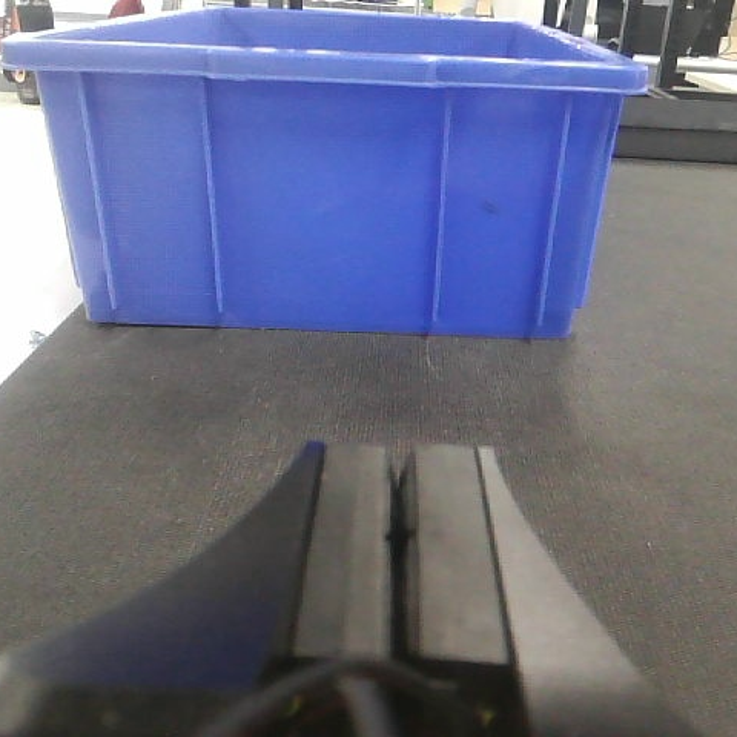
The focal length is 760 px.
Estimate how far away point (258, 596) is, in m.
0.08
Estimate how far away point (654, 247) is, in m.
0.68
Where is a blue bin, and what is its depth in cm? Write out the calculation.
Location: (324, 185)
Endpoints: (53, 161), (607, 180)
Size in the image = √((607 - 53)² + (180 - 161)²) = 554 px
Physical size ≈ 32.2 cm
Depth = focal length · physical size / size in the image = 760 · 32.2 / 554 = 44.2 cm
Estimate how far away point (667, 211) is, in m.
0.79
